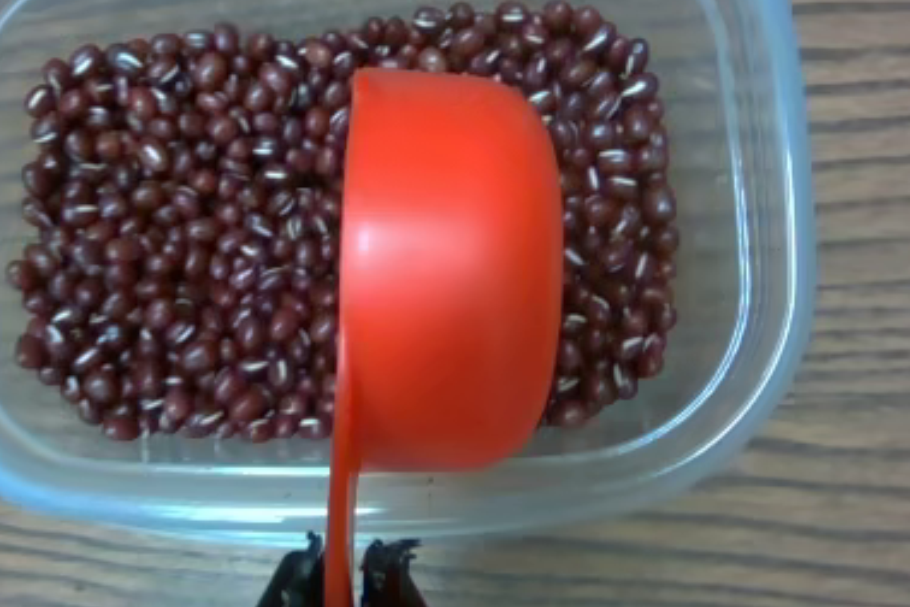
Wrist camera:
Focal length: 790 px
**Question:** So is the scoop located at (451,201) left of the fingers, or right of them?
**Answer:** right

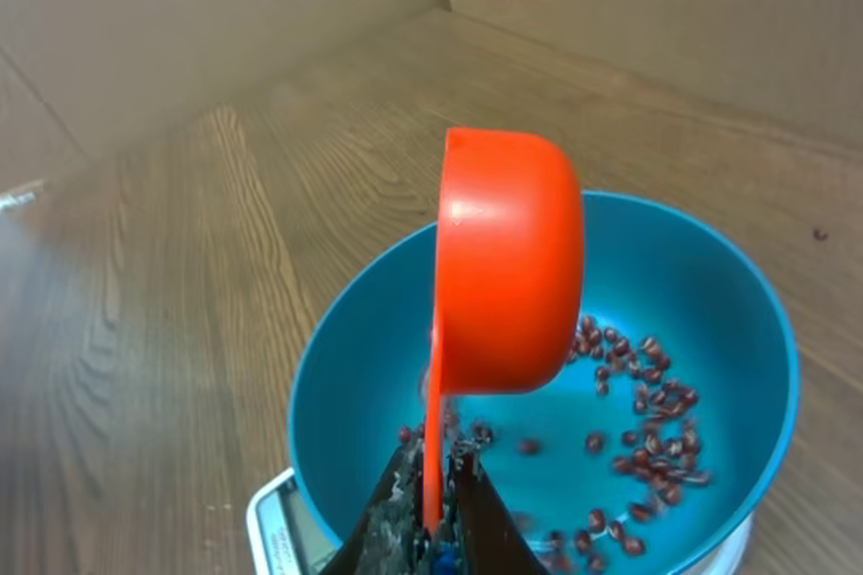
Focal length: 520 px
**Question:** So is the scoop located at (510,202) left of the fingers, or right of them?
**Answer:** right

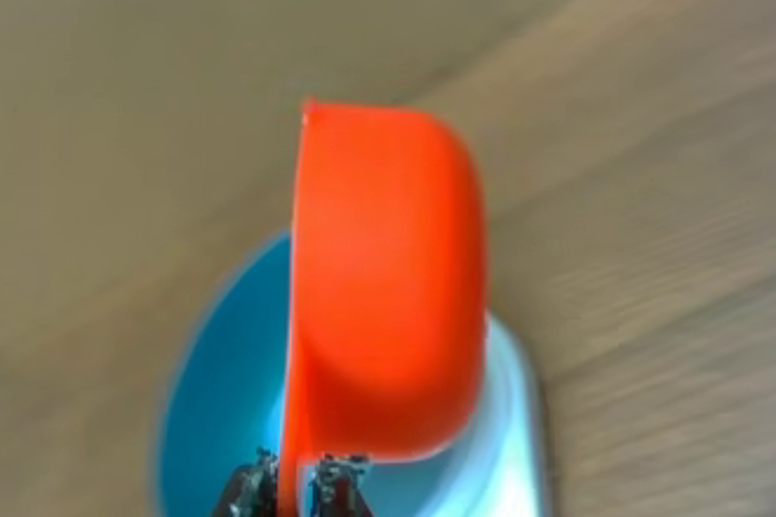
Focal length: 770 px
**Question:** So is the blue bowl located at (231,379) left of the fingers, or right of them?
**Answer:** left

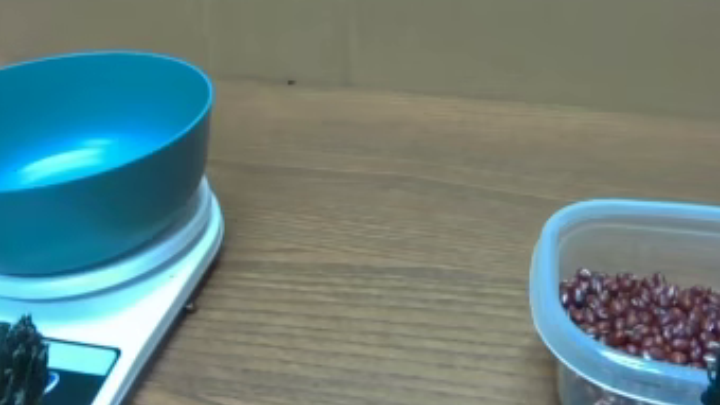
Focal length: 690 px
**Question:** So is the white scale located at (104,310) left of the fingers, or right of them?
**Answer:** left

